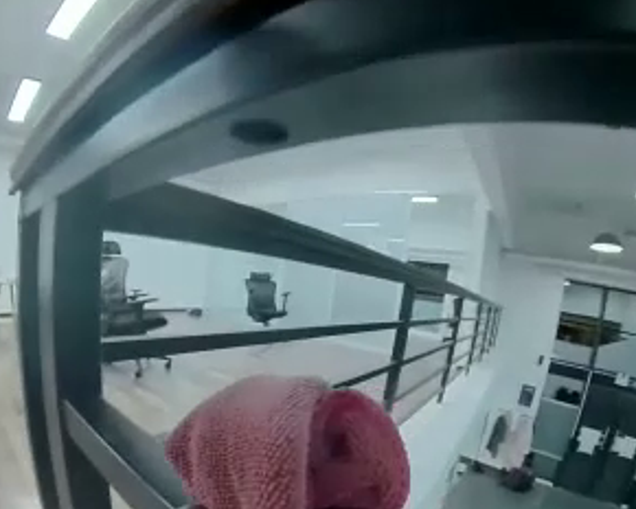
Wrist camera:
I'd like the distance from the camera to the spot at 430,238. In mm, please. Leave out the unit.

8042

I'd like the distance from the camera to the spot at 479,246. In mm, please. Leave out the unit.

4574

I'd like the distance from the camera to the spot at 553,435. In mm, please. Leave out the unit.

6139

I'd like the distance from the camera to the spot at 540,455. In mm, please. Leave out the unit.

6157

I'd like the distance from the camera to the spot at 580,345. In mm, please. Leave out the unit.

6426

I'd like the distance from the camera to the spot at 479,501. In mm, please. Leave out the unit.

5186

